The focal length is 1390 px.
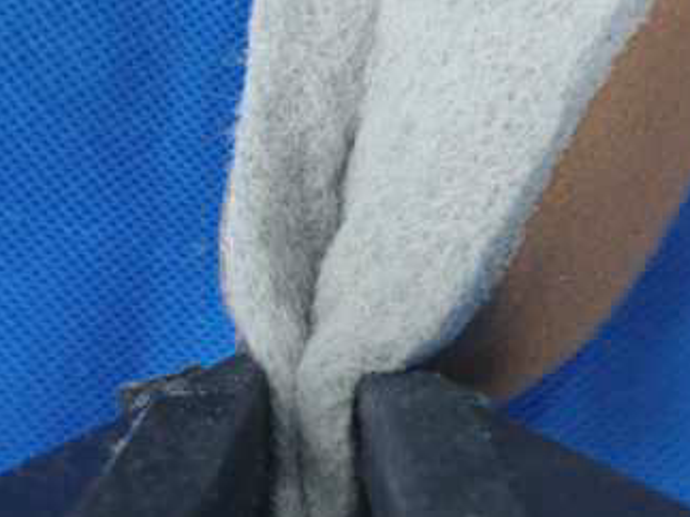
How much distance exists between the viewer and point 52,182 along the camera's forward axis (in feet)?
0.519

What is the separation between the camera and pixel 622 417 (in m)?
0.175

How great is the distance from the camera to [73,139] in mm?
158

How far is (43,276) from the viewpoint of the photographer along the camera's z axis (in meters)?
0.158

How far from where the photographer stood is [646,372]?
166mm

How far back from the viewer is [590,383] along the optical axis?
17.8 cm

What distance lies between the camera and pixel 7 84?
0.517ft
